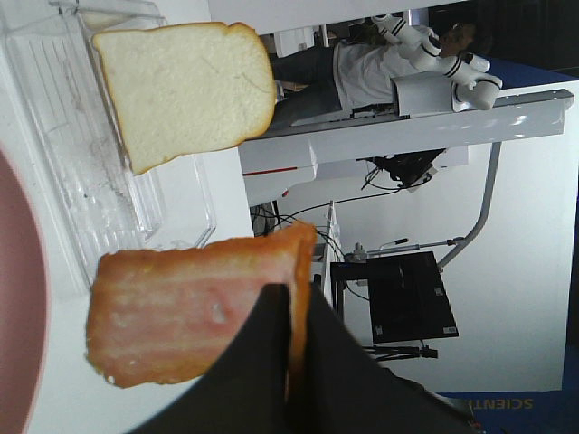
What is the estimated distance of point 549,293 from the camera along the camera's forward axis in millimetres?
3630

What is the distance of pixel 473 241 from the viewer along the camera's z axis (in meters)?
3.547

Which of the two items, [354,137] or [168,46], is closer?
[168,46]

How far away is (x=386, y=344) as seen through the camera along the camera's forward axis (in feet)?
6.599

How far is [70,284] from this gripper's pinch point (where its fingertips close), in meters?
0.225

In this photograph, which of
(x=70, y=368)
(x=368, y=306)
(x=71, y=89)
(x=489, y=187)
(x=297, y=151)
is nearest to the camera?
(x=70, y=368)

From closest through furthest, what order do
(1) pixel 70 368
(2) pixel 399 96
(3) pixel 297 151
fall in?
(1) pixel 70 368 → (2) pixel 399 96 → (3) pixel 297 151

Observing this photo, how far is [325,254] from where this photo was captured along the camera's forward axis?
218.3cm

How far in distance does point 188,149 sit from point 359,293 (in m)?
2.065

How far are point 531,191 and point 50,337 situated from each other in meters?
3.590

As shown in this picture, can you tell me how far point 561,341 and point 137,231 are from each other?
4.429 metres

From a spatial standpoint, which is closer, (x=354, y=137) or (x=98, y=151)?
(x=98, y=151)

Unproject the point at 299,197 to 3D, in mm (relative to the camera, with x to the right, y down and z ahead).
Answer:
(102, 6, 3689)

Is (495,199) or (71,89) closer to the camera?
(71,89)

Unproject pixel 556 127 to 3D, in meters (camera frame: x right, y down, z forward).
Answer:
(1.005, -0.261, 1.683)

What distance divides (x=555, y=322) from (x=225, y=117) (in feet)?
13.794

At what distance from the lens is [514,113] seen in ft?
5.517

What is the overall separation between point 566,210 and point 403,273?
1873mm

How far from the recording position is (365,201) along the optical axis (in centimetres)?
361.7

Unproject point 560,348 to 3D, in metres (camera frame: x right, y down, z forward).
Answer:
(2.324, 1.293, 3.838)

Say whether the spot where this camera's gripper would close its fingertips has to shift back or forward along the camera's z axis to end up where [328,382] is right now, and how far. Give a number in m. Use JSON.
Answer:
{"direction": "back", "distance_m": 0.048}

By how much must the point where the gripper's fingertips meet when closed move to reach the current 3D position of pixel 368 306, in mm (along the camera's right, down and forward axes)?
(432, 550, 2262)

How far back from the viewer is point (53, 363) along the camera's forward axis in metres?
0.272

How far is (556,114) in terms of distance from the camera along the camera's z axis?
166.5 centimetres

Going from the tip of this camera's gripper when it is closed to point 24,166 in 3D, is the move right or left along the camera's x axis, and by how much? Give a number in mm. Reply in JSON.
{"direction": "left", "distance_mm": 154}

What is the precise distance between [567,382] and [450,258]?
5.600 ft

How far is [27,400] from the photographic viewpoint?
206 millimetres
